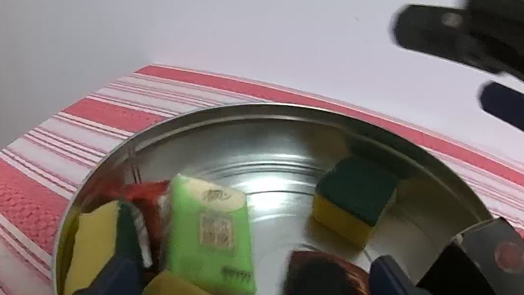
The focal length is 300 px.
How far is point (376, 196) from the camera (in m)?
0.21
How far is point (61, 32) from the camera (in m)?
0.67
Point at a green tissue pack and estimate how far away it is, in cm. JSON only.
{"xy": [207, 232], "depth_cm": 17.0}
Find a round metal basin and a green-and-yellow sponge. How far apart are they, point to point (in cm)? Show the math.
Round metal basin: at (446, 173), depth ≈ 20.4 cm
Green-and-yellow sponge: at (354, 200), depth ≈ 20.7 cm
Difference across the image ≈ 8.3 cm
Depth difference = 20.7 - 20.4 = 0.3 cm
Straight-line distance = √(difference across the image² + depth difference²) = √(8.3² + 0.3²) = 8.3 cm
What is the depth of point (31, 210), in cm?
22.3
